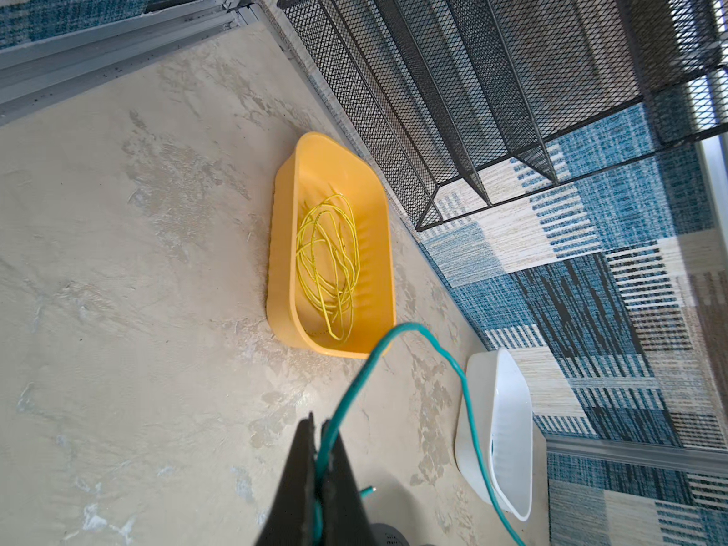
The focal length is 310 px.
more distant: the point at (179, 159) or the point at (150, 296)	The point at (179, 159).
the point at (27, 359)/the point at (455, 85) farther from lens	The point at (455, 85).
d(the point at (27, 359), the point at (156, 204))	15cm.
the point at (48, 194) vs the point at (326, 98) nearer	The point at (48, 194).
direct distance the point at (326, 98)–the point at (48, 194)	40cm.
